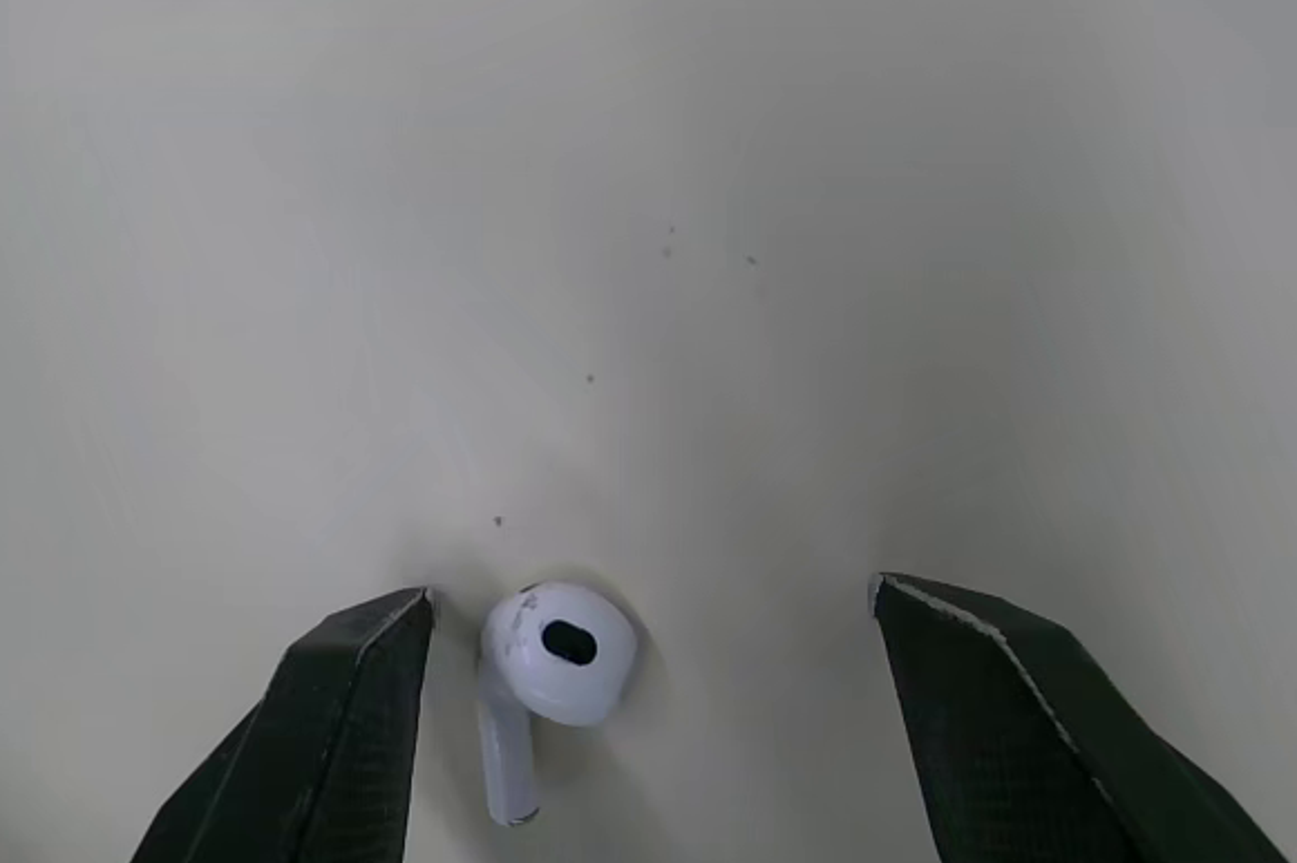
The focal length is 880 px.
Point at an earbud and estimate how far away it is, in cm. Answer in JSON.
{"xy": [560, 649], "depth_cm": 9.7}
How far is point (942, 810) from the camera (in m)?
0.085
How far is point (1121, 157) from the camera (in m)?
0.089
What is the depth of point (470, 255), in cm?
9.4
